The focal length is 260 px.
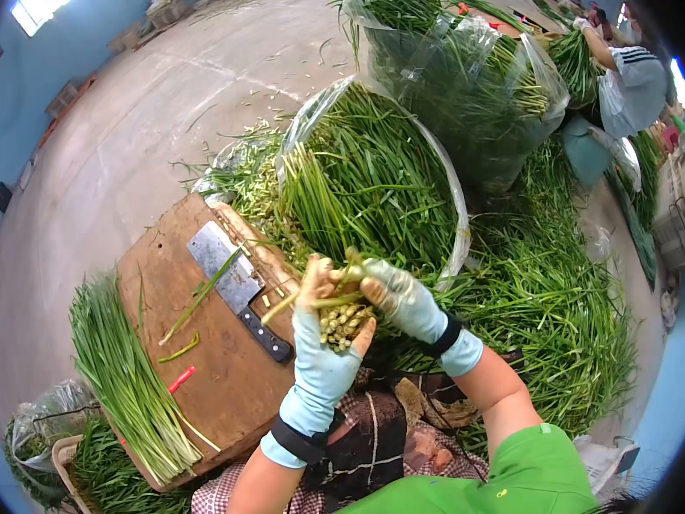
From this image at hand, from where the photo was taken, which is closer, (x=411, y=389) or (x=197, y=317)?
(x=197, y=317)

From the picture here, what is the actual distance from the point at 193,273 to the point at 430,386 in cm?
53.9

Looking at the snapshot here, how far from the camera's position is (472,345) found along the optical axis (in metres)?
0.288

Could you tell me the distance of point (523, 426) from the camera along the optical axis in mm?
197

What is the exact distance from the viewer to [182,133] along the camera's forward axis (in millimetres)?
1052

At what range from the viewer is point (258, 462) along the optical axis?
0.687 ft

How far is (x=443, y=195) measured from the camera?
2.030 feet

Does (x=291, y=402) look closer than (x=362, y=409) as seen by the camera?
Yes

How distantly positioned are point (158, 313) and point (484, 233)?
0.876 meters

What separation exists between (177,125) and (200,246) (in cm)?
115.9

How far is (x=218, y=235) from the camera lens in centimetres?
42.1

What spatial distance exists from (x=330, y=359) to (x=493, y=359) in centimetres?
22.1

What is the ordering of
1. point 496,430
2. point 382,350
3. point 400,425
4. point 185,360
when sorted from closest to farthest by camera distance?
point 496,430, point 400,425, point 185,360, point 382,350

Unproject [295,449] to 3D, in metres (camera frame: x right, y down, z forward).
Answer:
(-0.044, 0.198, 0.213)

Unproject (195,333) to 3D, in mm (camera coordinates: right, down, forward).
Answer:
(-241, 126, 370)

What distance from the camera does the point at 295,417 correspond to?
226mm

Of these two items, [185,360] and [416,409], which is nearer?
[185,360]

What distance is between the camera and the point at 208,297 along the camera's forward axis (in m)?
0.386

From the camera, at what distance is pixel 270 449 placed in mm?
214

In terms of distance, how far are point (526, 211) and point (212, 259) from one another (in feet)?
3.074

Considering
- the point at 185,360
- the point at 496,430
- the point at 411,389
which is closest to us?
the point at 496,430

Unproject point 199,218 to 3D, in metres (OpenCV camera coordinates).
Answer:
(-0.267, -0.073, 0.438)

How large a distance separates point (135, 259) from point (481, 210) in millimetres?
971
